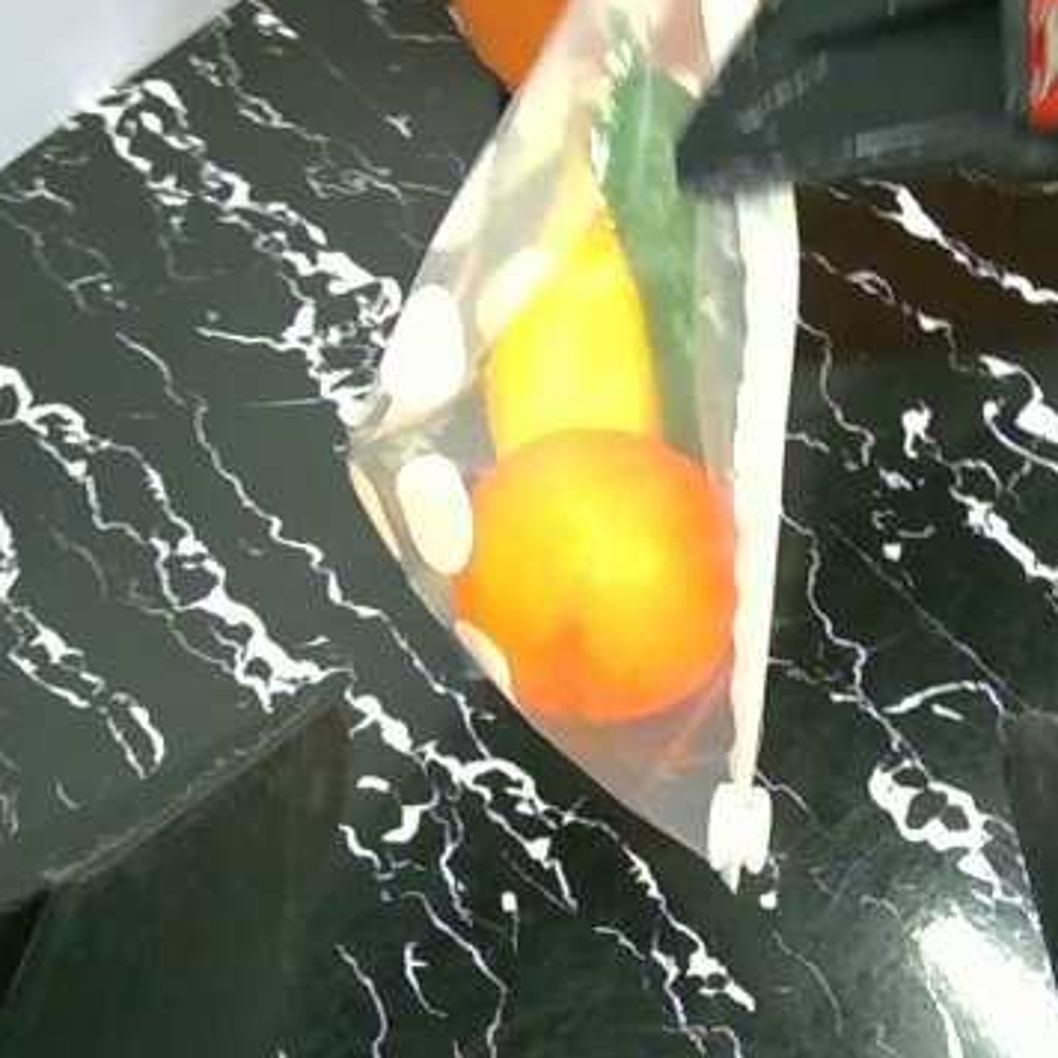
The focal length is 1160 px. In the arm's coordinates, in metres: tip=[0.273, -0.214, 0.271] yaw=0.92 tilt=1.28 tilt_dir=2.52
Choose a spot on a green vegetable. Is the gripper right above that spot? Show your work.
Green vegetable: pixel (643, 117)
Where the gripper would land: (763, 963)
Offset right in the image ~ -0.014 m
Offset up in the image ~ 0.150 m
Image right, in the arm's axes = (cos(yaw), sin(yaw)) = (cos(0.92), sin(0.92)) = (0.606, 0.796)
Image up, in the arm's axes = (-sin(yaw), cos(yaw)) = (-0.796, 0.606)
Move = offset right * image right + offset up * image up = -0.014 * (0.606, 0.796) + 0.150 * (-0.796, 0.606) = (-0.128, 0.080) m
Target = tip + move = (0.273, -0.214) + (-0.128, 0.080) = (0.145, -0.134) m
Length of the move = sqrt((-0.128)**2 + 0.080**2) = 0.151 m
Lined up (within 0.02 m)? 0.151 >= 0.02, so no
